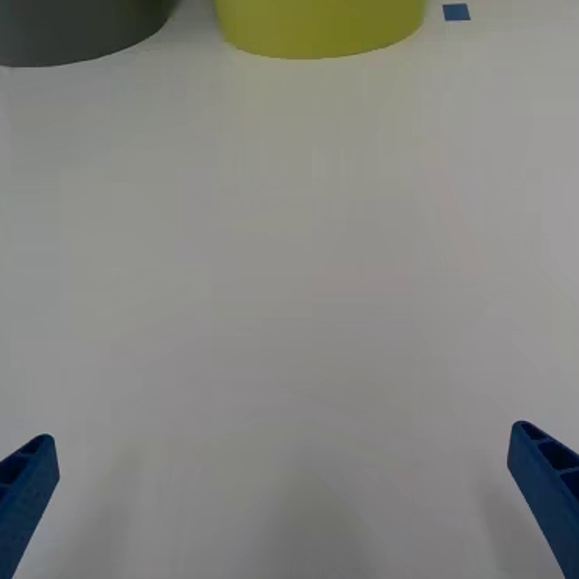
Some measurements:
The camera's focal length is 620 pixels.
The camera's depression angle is 42 deg.
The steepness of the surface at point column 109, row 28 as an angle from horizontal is 84 deg.
